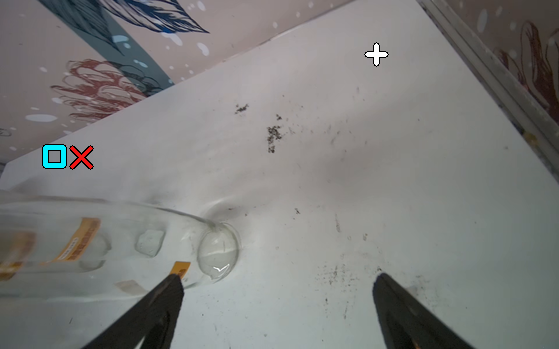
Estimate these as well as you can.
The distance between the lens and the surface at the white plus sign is three hundred sixteen millimetres.
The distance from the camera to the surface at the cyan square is five hundred eighteen millimetres.
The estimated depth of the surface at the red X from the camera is four hundred seventy-eight millimetres.
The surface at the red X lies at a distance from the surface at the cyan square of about one hundred eighteen millimetres.
